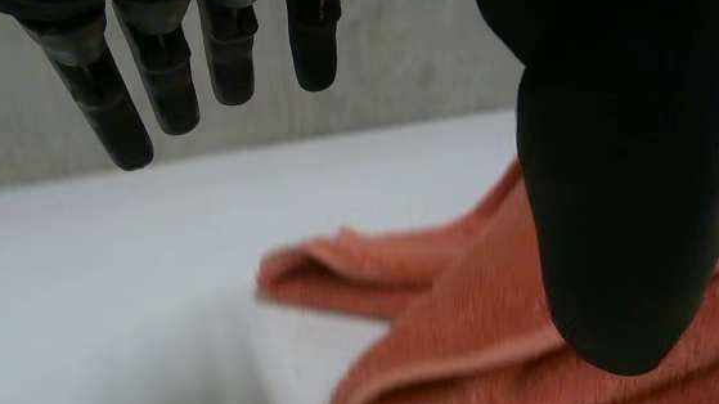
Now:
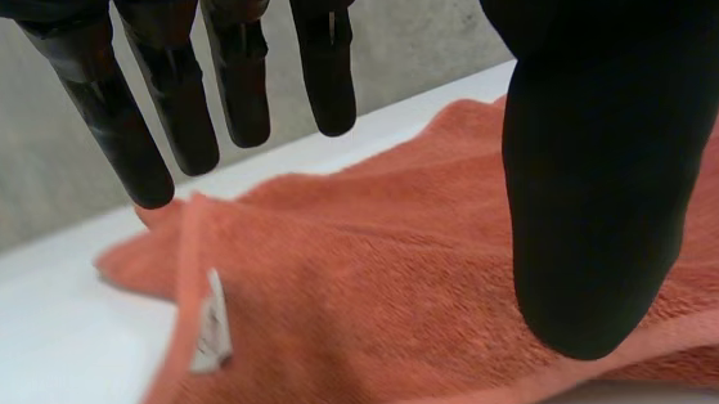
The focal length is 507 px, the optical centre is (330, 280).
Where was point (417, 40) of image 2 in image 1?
[373, 77]
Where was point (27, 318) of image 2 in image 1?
out of view
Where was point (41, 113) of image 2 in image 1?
out of view
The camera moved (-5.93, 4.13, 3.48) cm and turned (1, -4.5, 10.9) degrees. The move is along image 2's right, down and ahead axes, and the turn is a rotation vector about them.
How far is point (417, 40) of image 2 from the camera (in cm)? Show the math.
In image 1: (373, 77)
Lens distortion: small
With the camera's turn undone = (373, 77) rotated by (-1, 4.5, -10.9) degrees = (374, 78)
Disparity in x = 374 - 417 = -43 px
Pixels from centre = 374 - 330 = 44 px
Depth = (focal length × move right - pixels from centre × move ahead) / disparity = (507 × (-5.93) - 44 × 3.48) / (-43) = (-3006.51 - 153.12) / (-43) = -3159.63 / (-43) = 73.5 cm
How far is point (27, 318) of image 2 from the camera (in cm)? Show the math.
In image 1: out of view, so can't triangulate
Depth ≈ 39.9 cm
